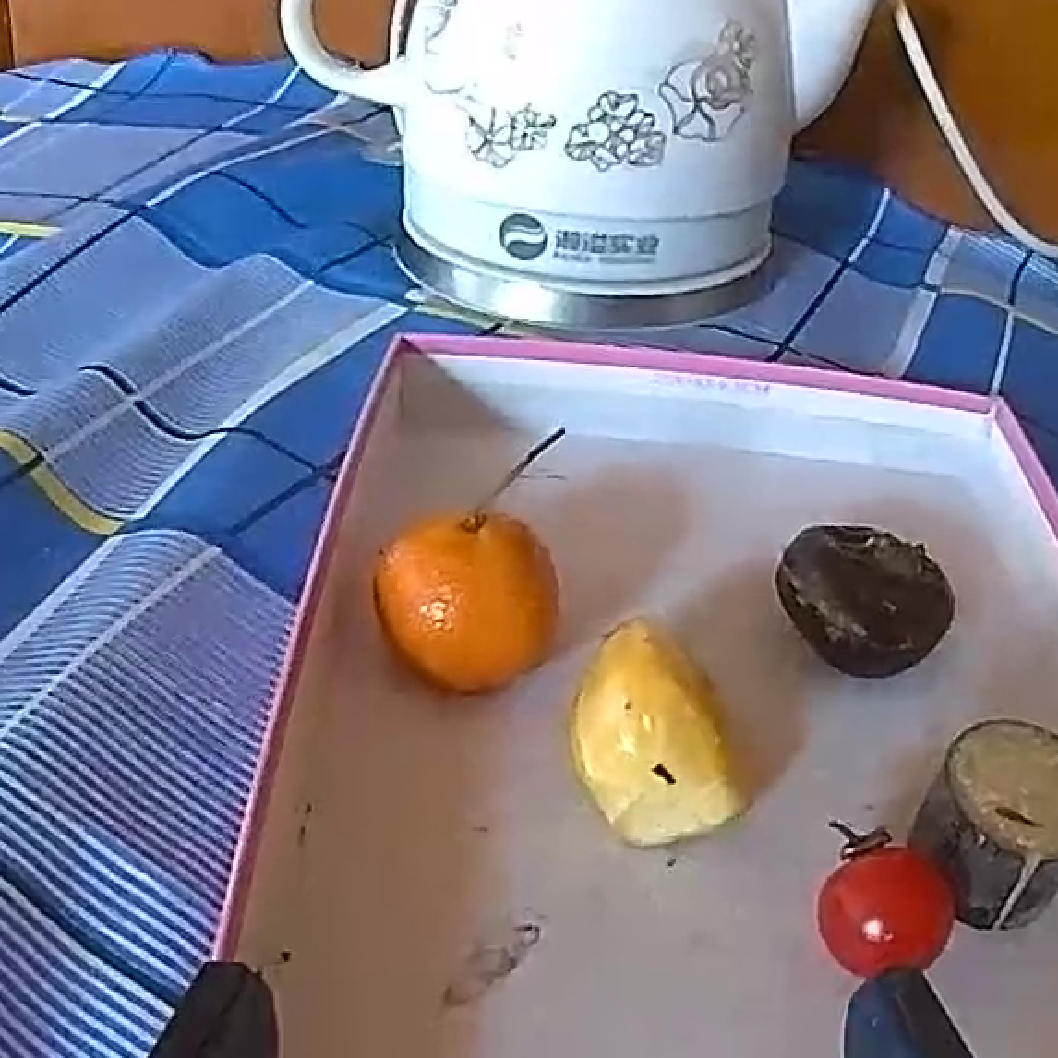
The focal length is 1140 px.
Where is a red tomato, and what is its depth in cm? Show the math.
Location: (889, 900)
Edges: (851, 973), (917, 853)
Apparent size = sqrt((917 - 851)**2 + (973 - 853)**2) = 137 px
Physical size ~ 2.5 cm
Depth = focal length * physical size / apparent size = 1140 * 2.5 / 137 = 20.8 cm
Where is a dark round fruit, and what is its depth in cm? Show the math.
Location: (866, 601)
Edges: (802, 533), (924, 656)
Apparent size = sqrt((924 - 802)**2 + (656 - 533)**2) = 173 px
Physical size ~ 4.2 cm
Depth = focal length * physical size / apparent size = 1140 * 4.2 / 173 = 27.7 cm
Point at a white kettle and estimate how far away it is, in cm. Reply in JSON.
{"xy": [601, 84], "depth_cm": 33.8}
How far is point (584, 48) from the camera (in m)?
0.333
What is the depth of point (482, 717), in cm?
25.3
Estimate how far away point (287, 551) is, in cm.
28.5
